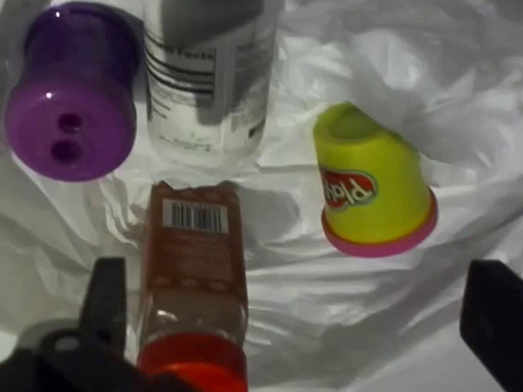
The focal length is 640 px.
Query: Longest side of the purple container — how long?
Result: 6.7 cm.
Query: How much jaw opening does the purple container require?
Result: 4.0 cm.
